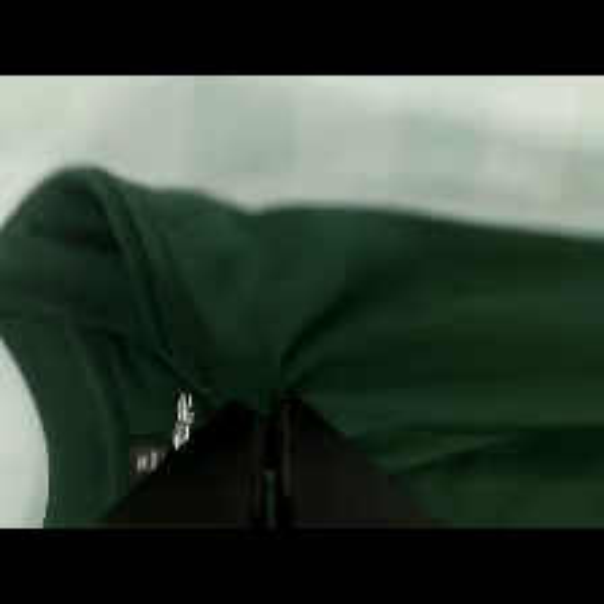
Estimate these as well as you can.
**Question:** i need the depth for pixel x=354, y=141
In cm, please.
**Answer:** 24 cm, roughly.

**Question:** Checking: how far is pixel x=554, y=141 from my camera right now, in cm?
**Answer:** Close to 25 cm.

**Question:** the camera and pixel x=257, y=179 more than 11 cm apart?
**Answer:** Yes

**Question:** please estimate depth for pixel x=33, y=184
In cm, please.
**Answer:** Maybe 22 cm.

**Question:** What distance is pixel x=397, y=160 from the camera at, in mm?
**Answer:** Roughly 242 mm from the viewpoint.

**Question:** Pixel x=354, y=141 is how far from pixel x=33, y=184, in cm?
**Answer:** Straight line: 11 cm.

